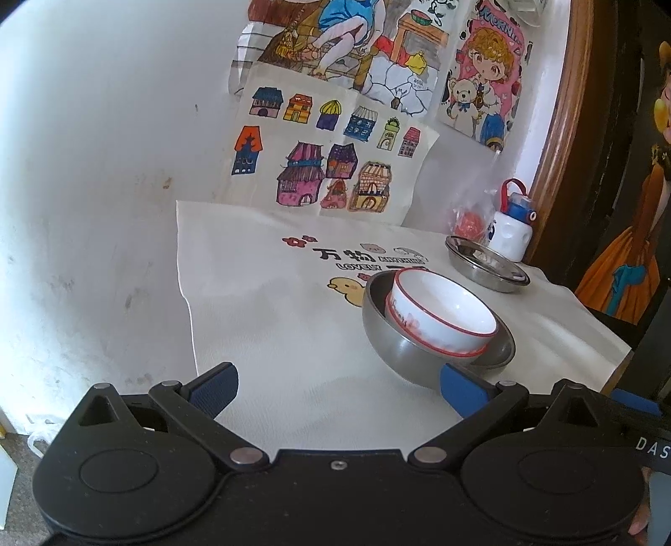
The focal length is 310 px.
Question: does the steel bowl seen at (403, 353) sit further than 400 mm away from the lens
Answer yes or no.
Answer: No

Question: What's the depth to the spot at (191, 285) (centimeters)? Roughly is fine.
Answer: 26 cm

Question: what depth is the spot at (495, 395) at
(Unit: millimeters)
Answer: 93 mm

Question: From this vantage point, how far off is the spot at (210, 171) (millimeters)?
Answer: 430 mm

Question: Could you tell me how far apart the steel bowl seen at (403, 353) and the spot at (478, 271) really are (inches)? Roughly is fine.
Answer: 12 in

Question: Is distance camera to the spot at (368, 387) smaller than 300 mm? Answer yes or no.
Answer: Yes

